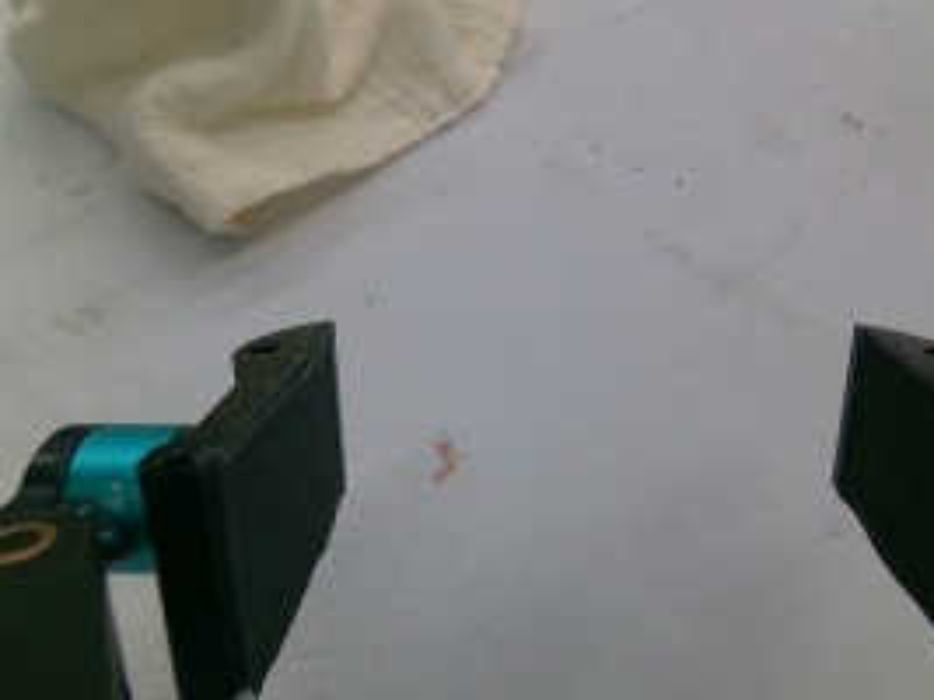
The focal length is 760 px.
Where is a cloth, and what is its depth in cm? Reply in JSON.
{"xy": [264, 47], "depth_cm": 21.4}
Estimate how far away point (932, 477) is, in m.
0.084
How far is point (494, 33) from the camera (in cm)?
28.2
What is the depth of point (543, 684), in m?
0.146
